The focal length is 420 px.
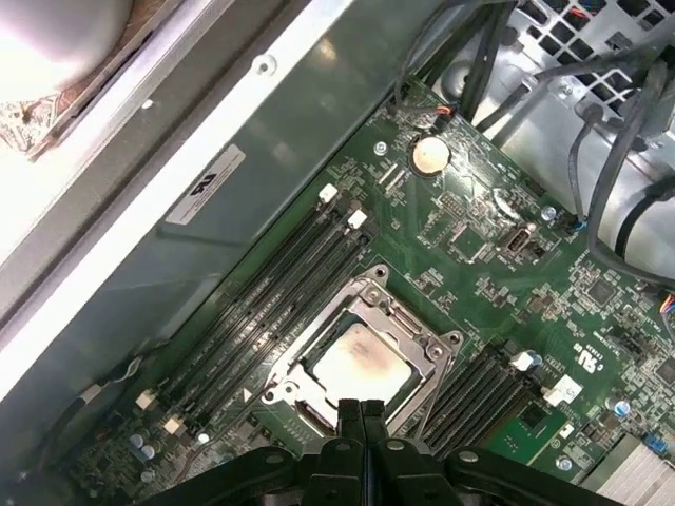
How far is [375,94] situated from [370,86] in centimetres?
1.8

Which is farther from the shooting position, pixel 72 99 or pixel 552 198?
pixel 72 99

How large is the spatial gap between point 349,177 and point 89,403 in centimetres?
17.4

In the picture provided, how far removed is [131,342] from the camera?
195 millimetres

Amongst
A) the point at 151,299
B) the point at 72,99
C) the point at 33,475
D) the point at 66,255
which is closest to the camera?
the point at 66,255

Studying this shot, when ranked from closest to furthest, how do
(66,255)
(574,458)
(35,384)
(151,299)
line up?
(66,255)
(35,384)
(151,299)
(574,458)

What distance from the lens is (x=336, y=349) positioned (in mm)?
227

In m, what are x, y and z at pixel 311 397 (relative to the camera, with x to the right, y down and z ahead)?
(-0.013, 0.077, 0.228)

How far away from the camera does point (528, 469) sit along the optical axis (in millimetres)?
102

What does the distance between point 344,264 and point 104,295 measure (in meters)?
0.13

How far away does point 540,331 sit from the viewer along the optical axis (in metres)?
0.23

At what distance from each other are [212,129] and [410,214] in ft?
0.53

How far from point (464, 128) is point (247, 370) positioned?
0.601ft

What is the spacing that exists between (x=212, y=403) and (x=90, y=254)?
171 millimetres

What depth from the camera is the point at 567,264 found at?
0.23m

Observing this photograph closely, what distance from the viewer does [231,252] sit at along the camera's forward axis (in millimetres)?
210

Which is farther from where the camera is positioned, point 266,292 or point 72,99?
point 72,99

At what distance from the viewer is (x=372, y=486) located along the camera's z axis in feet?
0.37

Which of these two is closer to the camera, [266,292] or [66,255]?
[66,255]

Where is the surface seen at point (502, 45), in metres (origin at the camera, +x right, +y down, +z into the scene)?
(0.101, -0.128, 0.250)

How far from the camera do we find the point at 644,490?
222 millimetres

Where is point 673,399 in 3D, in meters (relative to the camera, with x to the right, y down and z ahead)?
(0.189, 0.079, 0.232)

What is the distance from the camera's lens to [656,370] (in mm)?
232
